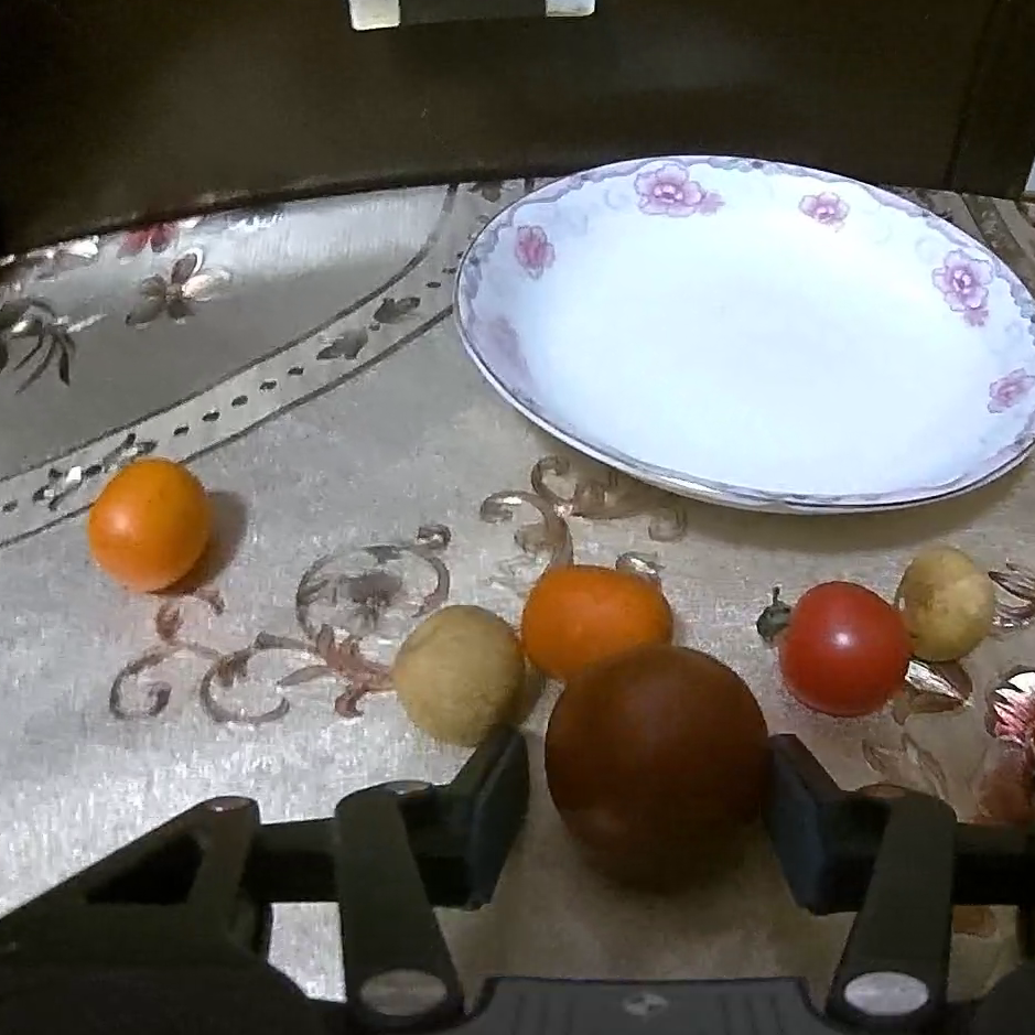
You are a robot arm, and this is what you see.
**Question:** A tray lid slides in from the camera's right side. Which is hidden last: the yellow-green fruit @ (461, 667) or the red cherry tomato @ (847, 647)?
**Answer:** The yellow-green fruit.

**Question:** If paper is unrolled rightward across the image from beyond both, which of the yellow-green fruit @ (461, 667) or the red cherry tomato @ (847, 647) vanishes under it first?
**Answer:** The yellow-green fruit.

